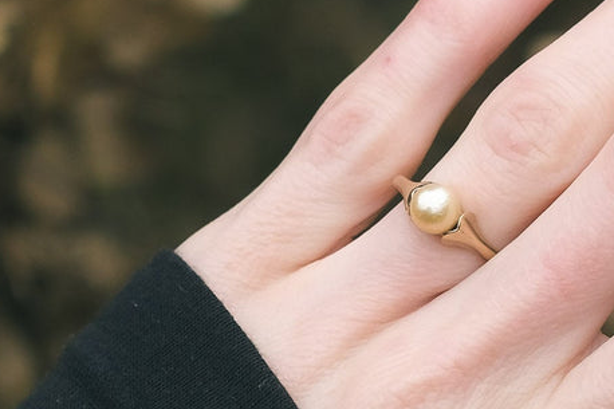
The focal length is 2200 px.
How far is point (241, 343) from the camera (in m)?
0.31
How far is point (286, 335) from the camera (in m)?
0.32
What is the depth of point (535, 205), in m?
0.33
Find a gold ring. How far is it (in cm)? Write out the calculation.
Pixel: (443, 215)
Edge pixels: (396, 179), (491, 255)
Span in the image = √((491 - 396)² + (255 - 179)²) = 122 px
Actual span ≈ 1.8 cm
Distance from the camera = focal length × actual span / span in the image = 2200 × 1.8 / 122 = 32.5 cm
